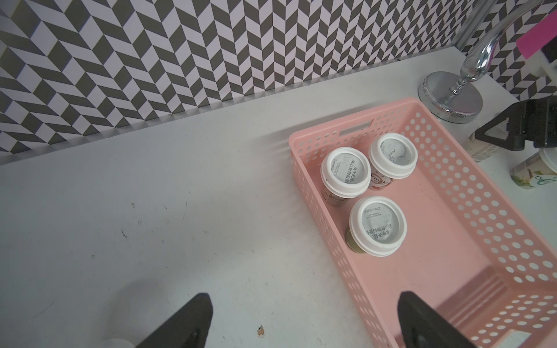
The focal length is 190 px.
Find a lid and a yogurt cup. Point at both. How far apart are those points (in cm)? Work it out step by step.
Lid: at (345, 166), depth ≈ 28.6 cm
Yogurt cup: at (393, 152), depth ≈ 31.2 cm
Gap across the image ≈ 8.6 cm
Depth gap = 31.2 - 28.6 = 2.6 cm
Straight-line distance = √(gap across the image² + depth gap²) = √(8.6² + 2.6²) = 9.0 cm
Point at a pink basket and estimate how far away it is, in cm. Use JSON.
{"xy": [474, 259], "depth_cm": 31.7}
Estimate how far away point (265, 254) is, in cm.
29.0
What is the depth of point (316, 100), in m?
0.448
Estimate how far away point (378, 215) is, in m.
0.258
